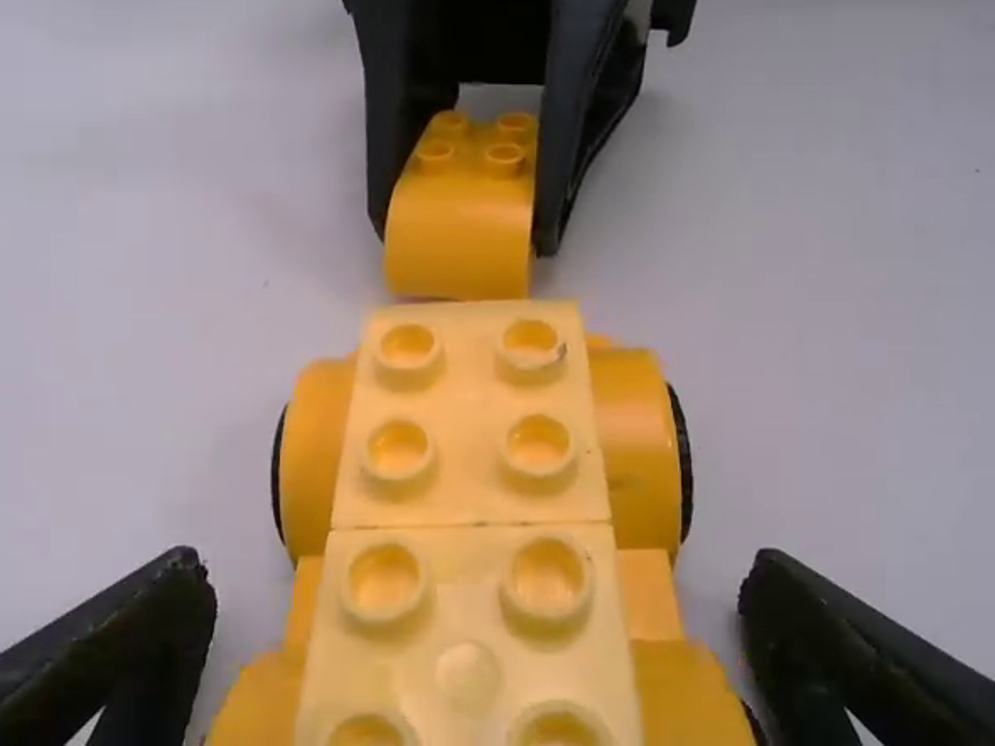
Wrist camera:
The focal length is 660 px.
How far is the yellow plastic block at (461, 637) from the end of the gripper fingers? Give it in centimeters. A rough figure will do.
3 centimeters
